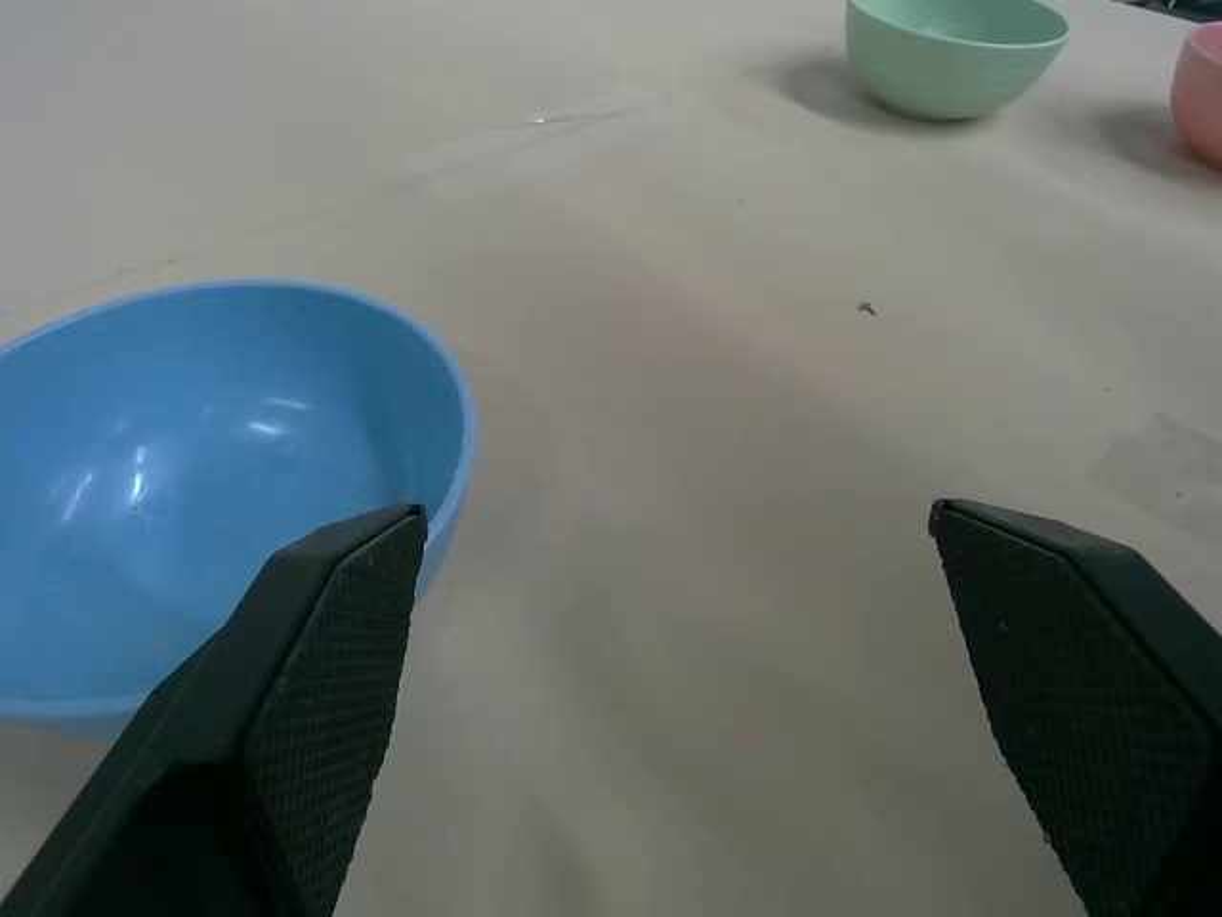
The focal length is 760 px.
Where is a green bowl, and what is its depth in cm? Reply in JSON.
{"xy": [936, 58], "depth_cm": 40.9}
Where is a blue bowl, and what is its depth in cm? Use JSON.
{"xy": [188, 428], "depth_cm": 22.1}
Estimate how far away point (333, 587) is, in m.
0.072
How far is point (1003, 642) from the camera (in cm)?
8.7
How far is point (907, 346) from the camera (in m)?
0.302
